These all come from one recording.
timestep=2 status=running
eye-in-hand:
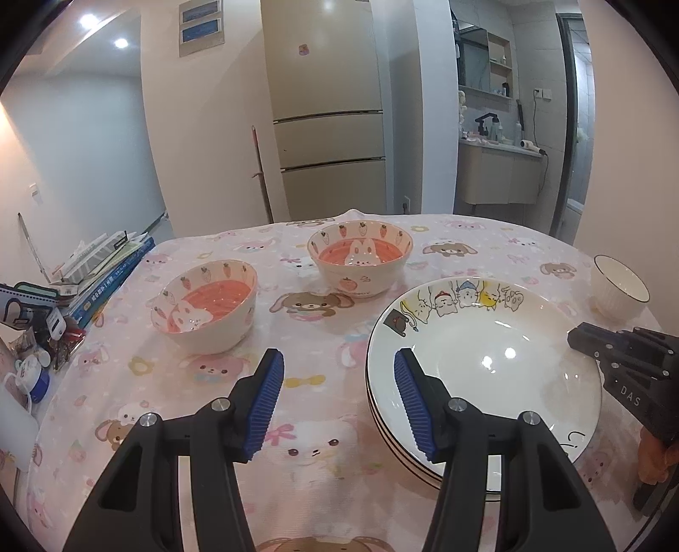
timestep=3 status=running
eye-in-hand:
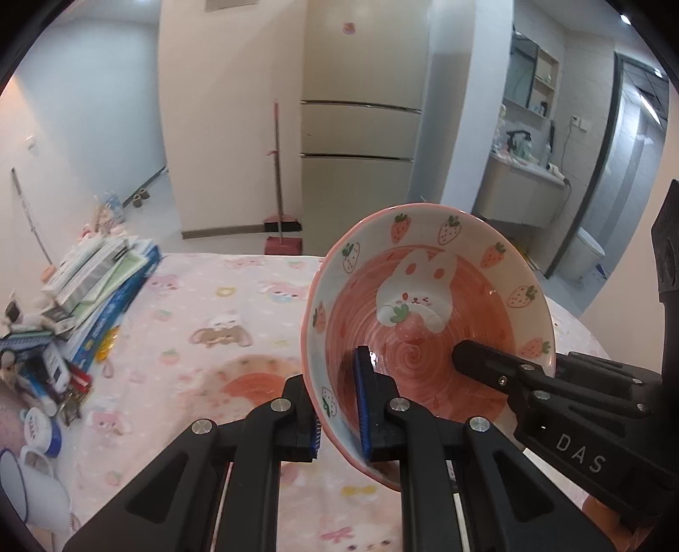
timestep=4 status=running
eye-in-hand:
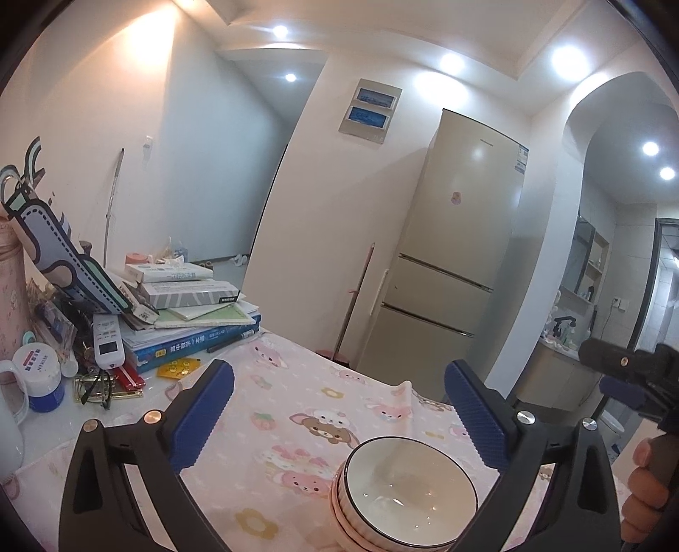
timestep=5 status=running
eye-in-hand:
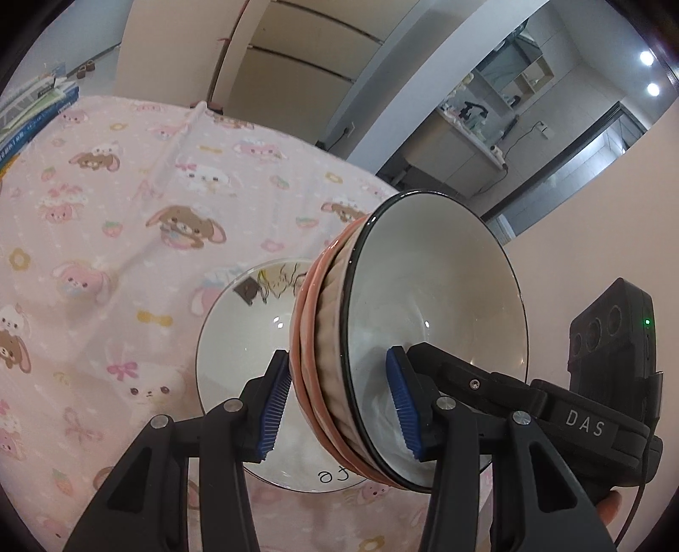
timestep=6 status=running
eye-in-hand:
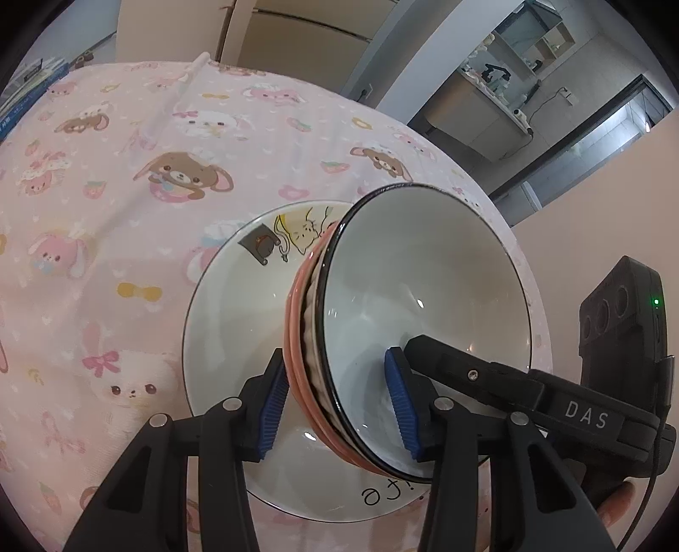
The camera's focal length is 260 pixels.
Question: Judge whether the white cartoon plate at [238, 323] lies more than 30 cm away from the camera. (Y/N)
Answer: N

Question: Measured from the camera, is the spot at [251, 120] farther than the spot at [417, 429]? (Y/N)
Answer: Y

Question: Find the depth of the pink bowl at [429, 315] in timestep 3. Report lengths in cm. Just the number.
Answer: 14.5

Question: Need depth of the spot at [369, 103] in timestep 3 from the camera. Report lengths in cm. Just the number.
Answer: 89.1

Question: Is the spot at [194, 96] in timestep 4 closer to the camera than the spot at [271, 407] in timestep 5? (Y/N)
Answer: N

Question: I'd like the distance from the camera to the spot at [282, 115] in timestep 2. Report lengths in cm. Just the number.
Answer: 98.6

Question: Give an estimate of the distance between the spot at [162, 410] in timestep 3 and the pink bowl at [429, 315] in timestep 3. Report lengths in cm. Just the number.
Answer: 31.7

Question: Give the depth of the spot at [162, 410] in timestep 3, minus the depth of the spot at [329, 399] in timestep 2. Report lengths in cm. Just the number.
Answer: 4.0

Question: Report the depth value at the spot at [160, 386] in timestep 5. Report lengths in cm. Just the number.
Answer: 16.7

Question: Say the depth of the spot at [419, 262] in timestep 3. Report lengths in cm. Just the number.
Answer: 13.3

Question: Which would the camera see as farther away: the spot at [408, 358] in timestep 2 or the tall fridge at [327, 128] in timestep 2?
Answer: tall fridge at [327, 128] in timestep 2

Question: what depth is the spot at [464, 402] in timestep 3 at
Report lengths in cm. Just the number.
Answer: 12.1

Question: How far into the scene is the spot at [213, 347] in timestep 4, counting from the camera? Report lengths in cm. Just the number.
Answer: 37.5

